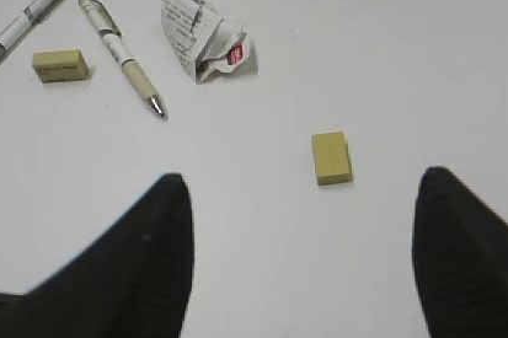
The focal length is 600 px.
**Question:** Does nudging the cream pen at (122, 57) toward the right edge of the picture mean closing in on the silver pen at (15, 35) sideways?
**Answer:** No

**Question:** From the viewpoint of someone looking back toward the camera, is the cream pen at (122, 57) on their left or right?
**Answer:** Right

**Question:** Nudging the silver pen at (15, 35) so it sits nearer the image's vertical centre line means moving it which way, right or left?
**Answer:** Right

